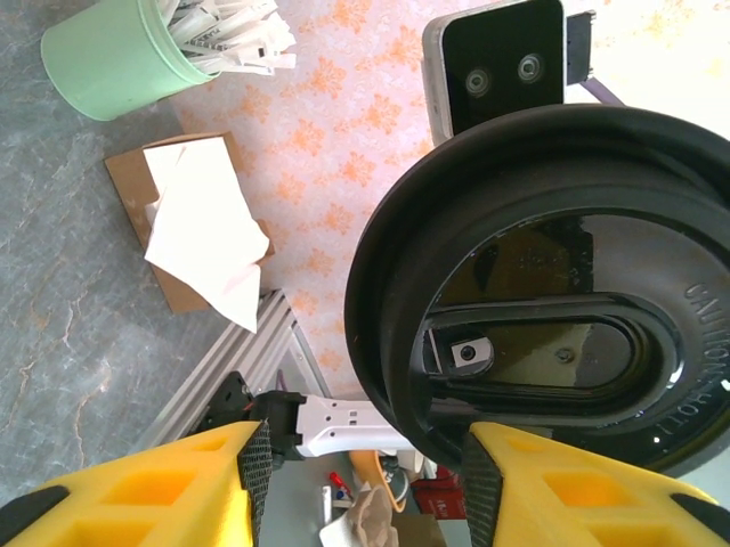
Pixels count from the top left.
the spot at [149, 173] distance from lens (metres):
0.509
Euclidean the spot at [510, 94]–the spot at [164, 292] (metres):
0.518
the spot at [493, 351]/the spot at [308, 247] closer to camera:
spot at [493, 351]
